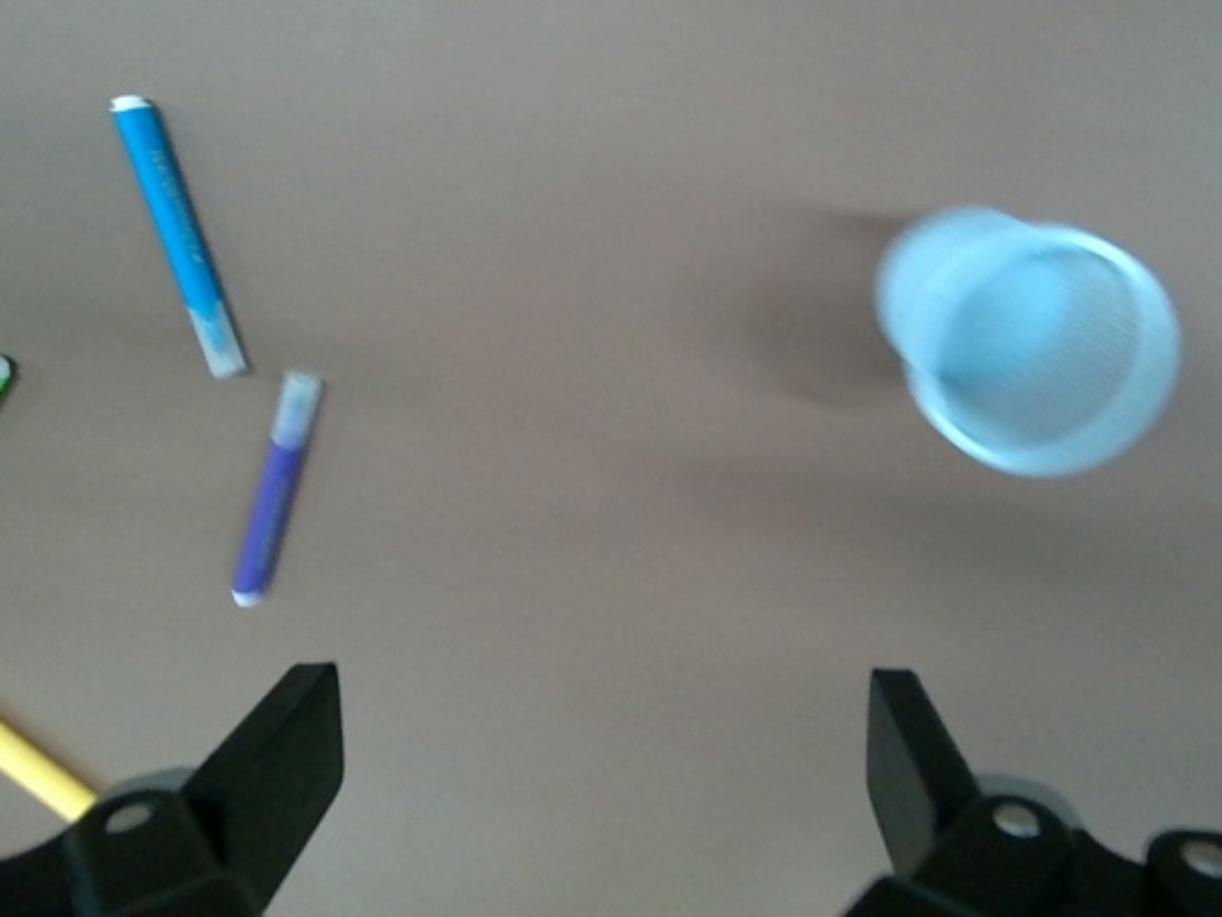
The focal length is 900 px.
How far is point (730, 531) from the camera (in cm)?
45.1
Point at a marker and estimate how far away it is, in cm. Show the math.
Position in the image: (137, 116)
Opposite edges: (128, 96), (234, 373)
Span in pixels = sqrt((234 - 128)^2 + (373 - 96)^2) = 297 px
True span ≈ 13.4 cm
Depth = focal length * true span / span in pixels = 900 * 13.4 / 297 = 40.6 cm
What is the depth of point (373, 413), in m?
0.444
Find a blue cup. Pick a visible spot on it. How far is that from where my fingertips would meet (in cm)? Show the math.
Where the fingertips would meet: pixel (615, 691), depth ≈ 16.4 cm
Blue cup: pixel (1031, 332), depth ≈ 41.2 cm
Ahead = object depth - fingertip depth = 41.2 - 16.4 = 24.8 cm
Right of the fingertips ≈ 17.5 cm
Down from the fingertips ≈ -7.5 cm
Straight-line distance = sqrt(ahead^2 + right^2 + down^2) = sqrt(24.8^2 + 17.5^2 + (-7.5)^2) = 31.3 cm
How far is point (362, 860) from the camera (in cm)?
52.0
